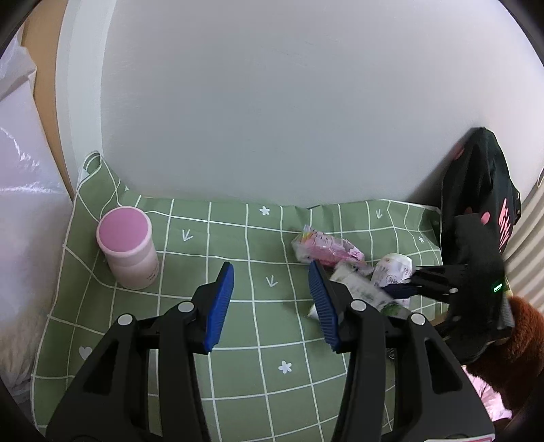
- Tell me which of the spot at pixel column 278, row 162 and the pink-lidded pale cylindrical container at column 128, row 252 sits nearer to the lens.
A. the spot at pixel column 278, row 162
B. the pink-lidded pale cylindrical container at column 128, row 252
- B
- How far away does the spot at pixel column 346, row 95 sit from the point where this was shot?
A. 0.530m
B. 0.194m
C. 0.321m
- B
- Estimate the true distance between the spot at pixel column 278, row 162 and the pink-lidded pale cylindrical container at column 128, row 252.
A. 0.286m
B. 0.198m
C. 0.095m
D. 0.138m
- B
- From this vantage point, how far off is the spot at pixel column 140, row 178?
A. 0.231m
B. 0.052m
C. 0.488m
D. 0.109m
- A
